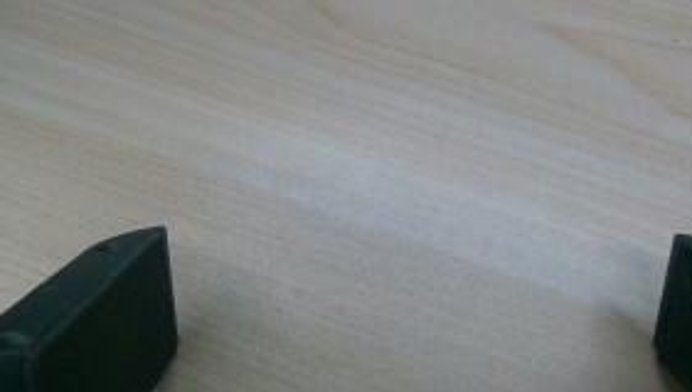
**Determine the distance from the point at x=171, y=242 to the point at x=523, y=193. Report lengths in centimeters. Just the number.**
5.3

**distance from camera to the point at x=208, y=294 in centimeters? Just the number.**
7.5

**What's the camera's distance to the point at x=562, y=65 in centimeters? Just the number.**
9.5

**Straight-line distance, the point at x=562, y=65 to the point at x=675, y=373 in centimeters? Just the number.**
5.5

